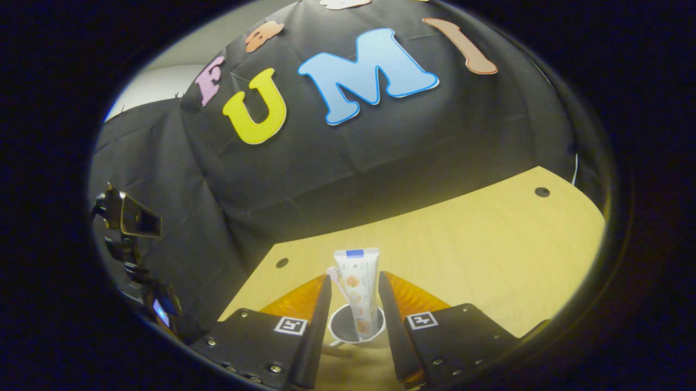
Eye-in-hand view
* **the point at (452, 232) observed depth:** 33.4 centimeters
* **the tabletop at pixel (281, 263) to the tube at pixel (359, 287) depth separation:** 41.4 centimeters
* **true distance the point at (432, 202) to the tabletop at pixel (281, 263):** 53.0 centimeters
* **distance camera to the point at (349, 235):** 53.7 centimeters
